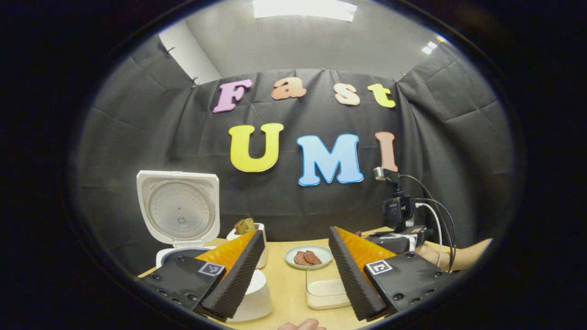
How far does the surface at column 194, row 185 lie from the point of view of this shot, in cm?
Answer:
Roughly 34.0 centimeters from the viewpoint.
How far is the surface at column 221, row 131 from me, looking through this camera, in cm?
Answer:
The depth is 87.9 centimeters.
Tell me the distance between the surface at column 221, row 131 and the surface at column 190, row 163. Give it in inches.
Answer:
I get 13.2 inches.
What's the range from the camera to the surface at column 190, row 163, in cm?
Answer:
I'd estimate 82.6 centimeters.
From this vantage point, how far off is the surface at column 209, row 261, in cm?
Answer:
It's 7.3 centimeters away.
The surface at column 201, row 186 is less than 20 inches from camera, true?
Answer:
Yes.
